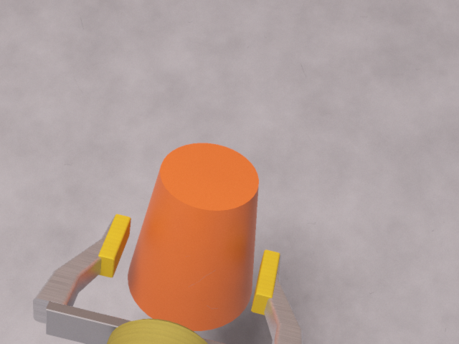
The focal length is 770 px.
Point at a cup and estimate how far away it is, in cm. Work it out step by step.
Position in the image: (198, 239)
Edges: (144, 219), (254, 252)
Apparent span = √((254 - 144)² + (252 - 219)²) = 115 px
Actual span ≈ 6.8 cm
Distance = focal length · actual span / apparent span = 770 · 6.8 / 115 = 45.5 cm
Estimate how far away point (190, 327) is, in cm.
45.8
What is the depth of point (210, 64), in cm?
80.7
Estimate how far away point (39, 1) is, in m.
0.852
